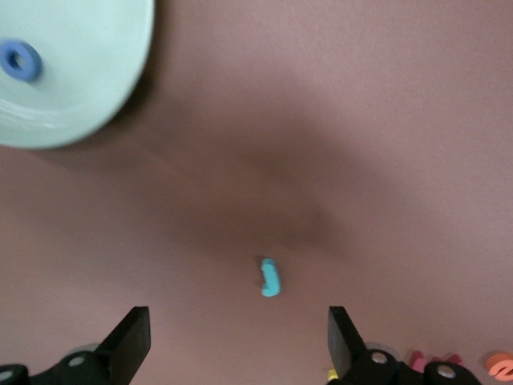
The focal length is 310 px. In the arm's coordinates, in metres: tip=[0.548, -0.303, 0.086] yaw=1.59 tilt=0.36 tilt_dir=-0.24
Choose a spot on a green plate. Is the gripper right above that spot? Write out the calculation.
Green plate: pixel (81, 88)
Spot straight below the gripper: (256, 226)
Gap right in the picture ≈ -0.118 m
Gap up in the picture ≈ 0.105 m
Picture right, in the arm's axes = (cos(yaw), sin(yaw)) = (cos(1.59), sin(1.59)) = (-0.019, 1.000)
Picture up, in the arm's axes = (-sin(yaw), cos(yaw)) = (-1.000, -0.019)
Move = gap right · picture right + gap up · picture up = -0.118 · (-0.019, 1.000) + 0.105 · (-1.000, -0.019) = (-0.103, -0.120) m
Goal = tip + move = (0.548, -0.303) + (-0.103, -0.120) = (0.445, -0.423) m
Length of the move = √((-0.103)² + (-0.120)²) = 0.158 m
Lined up (within 0.02 m)? 0.158 ≥ 0.02, so no
